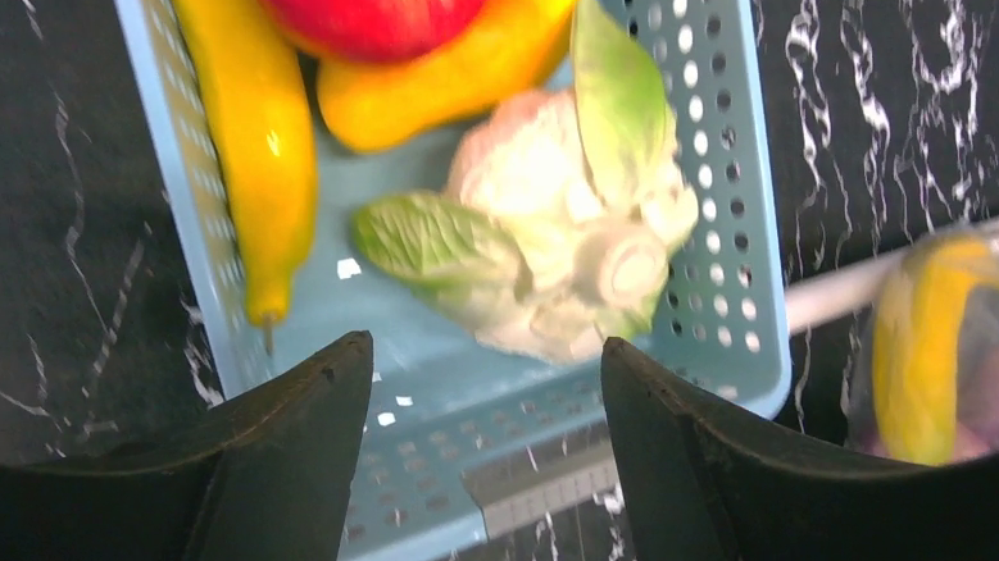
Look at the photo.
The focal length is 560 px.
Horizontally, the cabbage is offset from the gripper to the right.
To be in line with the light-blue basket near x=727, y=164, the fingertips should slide 10.3 cm right.
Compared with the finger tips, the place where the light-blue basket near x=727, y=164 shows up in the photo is higher.
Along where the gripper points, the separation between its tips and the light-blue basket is 10.9 cm.
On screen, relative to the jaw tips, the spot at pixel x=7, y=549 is lower.
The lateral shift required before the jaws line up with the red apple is 3.0 cm left.
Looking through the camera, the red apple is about 14.4 cm away.
